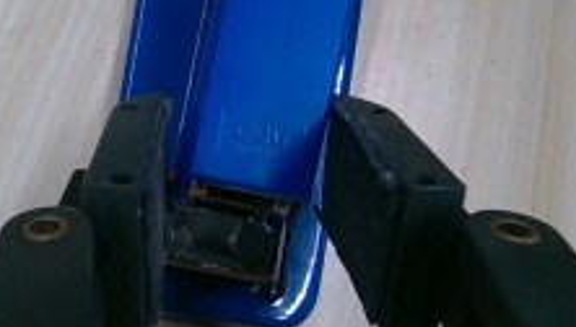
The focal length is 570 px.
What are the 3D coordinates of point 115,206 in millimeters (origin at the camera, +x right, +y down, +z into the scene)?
(-22, 6, 71)

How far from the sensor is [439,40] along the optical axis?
16.4cm

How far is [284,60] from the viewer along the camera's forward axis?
0.292 feet

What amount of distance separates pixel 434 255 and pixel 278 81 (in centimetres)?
3.4

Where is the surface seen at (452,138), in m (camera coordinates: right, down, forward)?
(0.043, -0.007, 0.156)

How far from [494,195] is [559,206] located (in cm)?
1.9

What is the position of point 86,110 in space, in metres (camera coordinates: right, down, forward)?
(-0.048, -0.013, 0.128)

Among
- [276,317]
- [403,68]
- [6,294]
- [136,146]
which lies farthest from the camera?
[403,68]

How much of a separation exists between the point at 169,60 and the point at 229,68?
0.131 ft

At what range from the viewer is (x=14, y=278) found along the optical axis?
0.059m

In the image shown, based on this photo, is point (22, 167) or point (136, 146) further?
point (22, 167)

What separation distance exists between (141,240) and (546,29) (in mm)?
149

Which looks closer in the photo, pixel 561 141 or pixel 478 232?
pixel 478 232

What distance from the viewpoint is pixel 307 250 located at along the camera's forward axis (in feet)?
0.376

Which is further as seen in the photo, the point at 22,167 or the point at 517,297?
the point at 22,167

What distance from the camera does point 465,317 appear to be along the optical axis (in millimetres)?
76

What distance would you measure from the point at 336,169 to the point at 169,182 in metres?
0.027

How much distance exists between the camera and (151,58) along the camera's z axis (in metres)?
0.122

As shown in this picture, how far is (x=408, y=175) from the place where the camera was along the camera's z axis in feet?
0.250

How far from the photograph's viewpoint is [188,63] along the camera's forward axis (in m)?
0.123

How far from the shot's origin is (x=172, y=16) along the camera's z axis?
124 millimetres

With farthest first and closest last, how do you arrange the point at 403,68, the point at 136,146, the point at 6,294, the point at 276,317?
the point at 403,68, the point at 276,317, the point at 136,146, the point at 6,294

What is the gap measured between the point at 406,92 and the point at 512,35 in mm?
42
